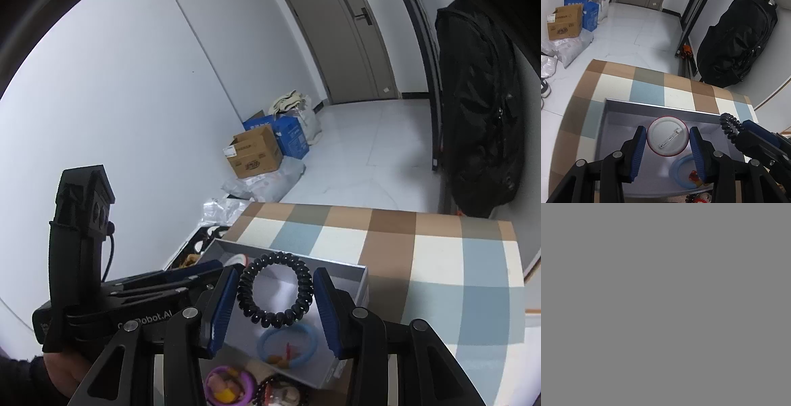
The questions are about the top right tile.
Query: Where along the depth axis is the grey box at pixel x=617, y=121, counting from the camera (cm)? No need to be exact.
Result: 16 cm
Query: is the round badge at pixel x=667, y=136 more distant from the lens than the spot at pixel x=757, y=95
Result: no
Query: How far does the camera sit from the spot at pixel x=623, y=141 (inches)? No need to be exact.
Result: 6 in
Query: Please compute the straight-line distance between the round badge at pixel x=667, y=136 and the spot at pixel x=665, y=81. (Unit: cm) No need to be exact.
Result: 16 cm
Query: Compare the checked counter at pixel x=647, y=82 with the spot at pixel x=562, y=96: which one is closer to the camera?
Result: the checked counter at pixel x=647, y=82
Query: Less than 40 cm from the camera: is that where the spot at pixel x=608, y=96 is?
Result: yes
